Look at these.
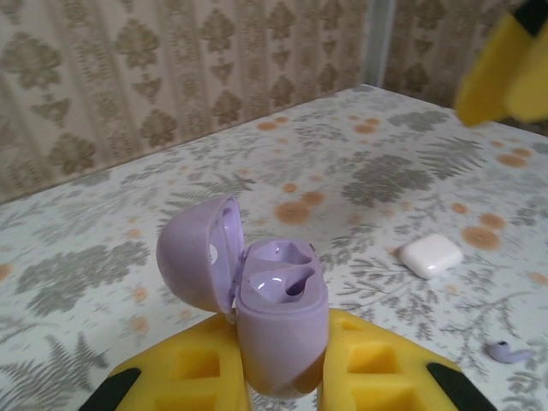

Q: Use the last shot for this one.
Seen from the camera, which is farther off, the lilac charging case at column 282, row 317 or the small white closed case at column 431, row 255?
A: The small white closed case
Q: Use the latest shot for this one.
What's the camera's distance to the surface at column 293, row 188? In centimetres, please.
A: 46.8 cm
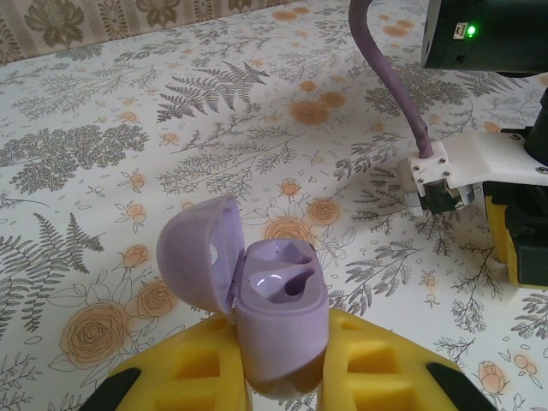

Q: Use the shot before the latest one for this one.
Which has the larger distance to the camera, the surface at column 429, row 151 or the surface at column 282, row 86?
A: The surface at column 282, row 86
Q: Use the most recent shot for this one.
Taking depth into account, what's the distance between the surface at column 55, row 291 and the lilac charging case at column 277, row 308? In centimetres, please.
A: 22.5 cm
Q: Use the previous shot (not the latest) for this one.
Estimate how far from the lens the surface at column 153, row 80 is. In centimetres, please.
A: 54.4 cm
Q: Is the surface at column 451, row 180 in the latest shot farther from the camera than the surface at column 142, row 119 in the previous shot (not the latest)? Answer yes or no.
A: No
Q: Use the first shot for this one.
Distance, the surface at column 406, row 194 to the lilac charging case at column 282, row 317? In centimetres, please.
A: 42.7 cm
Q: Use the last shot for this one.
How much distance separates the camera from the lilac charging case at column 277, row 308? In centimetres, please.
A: 6.5 cm
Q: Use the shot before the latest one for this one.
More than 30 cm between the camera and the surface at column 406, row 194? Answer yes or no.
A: Yes
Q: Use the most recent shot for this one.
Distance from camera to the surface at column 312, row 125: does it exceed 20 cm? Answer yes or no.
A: Yes
